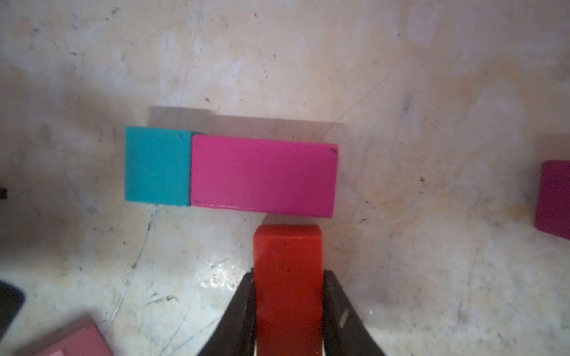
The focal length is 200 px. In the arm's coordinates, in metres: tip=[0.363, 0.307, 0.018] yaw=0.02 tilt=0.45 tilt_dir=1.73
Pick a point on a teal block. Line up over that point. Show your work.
Teal block: pixel (157, 149)
Going straight down, the gripper lands at: (287, 289)
Offset right in the picture ≈ -0.054 m
Offset up in the picture ≈ 0.061 m
Picture right, in the arm's axes = (cos(yaw), sin(yaw)) = (cos(0.02), sin(0.02)) = (1.000, 0.020)
Picture up, in the arm's axes = (-sin(yaw), cos(yaw)) = (-0.020, 1.000)
Move = offset right × picture right + offset up × picture up = -0.054 × (1.000, 0.020) + 0.061 × (-0.020, 1.000) = (-0.055, 0.060) m
New position = tip + move = (0.363, 0.307) + (-0.055, 0.060) = (0.308, 0.367) m
Length of the move = √((-0.055)² + 0.060²) = 0.081 m
Lined up before the move (within 0.02 m)? 0.081 ≥ 0.02, so no
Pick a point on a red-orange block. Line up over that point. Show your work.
Red-orange block: pixel (288, 246)
Going straight down, the gripper lands at: (287, 289)
Offset right in the picture ≈ 0.000 m
Offset up in the picture ≈ 0.024 m
Picture right, in the arm's axes = (cos(yaw), sin(yaw)) = (cos(0.02), sin(0.02)) = (1.000, 0.020)
Picture up, in the arm's axes = (-sin(yaw), cos(yaw)) = (-0.020, 1.000)
Move = offset right × picture right + offset up × picture up = 0.000 × (1.000, 0.020) + 0.024 × (-0.020, 1.000) = (0.000, 0.024) m
New position = tip + move = (0.363, 0.307) + (0.000, 0.024) = (0.363, 0.331) m
Length of the move = √(0.000² + 0.024²) = 0.024 m
Lined up before the move (within 0.02 m)? 0.024 ≥ 0.02, so no
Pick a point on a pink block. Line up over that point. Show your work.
Pink block: pixel (266, 176)
Going straight down, the gripper lands at: (287, 289)
Offset right in the picture ≈ -0.008 m
Offset up in the picture ≈ 0.051 m
Picture right, in the arm's axes = (cos(yaw), sin(yaw)) = (cos(0.02), sin(0.02)) = (1.000, 0.020)
Picture up, in the arm's axes = (-sin(yaw), cos(yaw)) = (-0.020, 1.000)
Move = offset right × picture right + offset up × picture up = -0.008 × (1.000, 0.020) + 0.051 × (-0.020, 1.000) = (-0.009, 0.051) m
New position = tip + move = (0.363, 0.307) + (-0.009, 0.051) = (0.354, 0.358) m
Length of the move = √((-0.009)² + 0.051²) = 0.052 m
Lined up before the move (within 0.02 m)? 0.052 ≥ 0.02, so no
